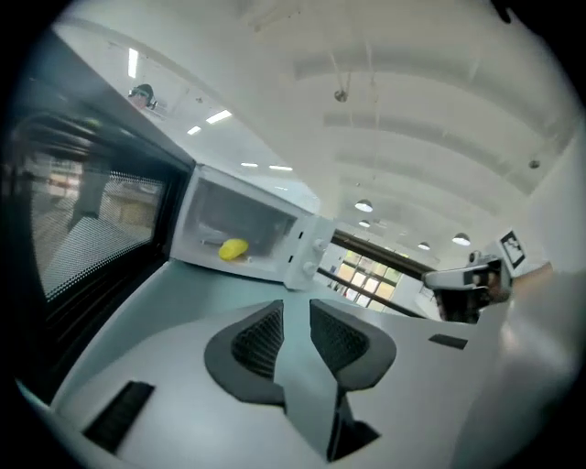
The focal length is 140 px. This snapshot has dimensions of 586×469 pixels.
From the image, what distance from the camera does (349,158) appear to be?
3754 millimetres

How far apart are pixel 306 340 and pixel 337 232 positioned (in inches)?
21.17

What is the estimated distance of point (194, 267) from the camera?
0.316m

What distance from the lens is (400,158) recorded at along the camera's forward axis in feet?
9.125

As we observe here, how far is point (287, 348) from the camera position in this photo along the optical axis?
0.671ft

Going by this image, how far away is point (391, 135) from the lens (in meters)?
2.322

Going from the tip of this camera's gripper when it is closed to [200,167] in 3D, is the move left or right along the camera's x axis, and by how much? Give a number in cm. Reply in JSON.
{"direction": "left", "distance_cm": 21.8}

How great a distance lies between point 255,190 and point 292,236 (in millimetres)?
166

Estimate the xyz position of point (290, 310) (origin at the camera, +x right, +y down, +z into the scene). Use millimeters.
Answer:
(-10, 195, 323)

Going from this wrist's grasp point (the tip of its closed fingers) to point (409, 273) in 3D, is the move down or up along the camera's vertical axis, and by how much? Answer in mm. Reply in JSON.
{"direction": "down", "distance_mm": 128}

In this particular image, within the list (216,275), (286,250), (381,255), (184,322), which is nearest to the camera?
(184,322)

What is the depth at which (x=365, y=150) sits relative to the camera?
3.150 metres

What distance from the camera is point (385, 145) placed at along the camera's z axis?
2.657m

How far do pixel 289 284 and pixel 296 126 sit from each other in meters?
3.006

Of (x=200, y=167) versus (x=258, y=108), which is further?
(x=258, y=108)

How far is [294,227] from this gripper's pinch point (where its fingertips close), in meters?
0.300

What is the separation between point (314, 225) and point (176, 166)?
34.9 cm

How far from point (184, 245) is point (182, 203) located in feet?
0.342

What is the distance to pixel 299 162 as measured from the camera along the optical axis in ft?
10.053

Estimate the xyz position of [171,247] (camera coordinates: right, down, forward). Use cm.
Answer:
(-29.3, 3.3, 26.6)

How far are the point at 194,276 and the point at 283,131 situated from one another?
2.805m

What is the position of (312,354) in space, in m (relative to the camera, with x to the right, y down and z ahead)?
(0.033, 0.223, 0.208)

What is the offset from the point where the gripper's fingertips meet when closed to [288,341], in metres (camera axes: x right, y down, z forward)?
(-0.019, 0.150, 0.113)

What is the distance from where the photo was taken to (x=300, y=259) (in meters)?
0.409

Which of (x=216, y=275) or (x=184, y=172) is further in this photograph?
(x=216, y=275)

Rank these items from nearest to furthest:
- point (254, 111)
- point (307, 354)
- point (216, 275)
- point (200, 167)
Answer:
1. point (307, 354)
2. point (200, 167)
3. point (216, 275)
4. point (254, 111)
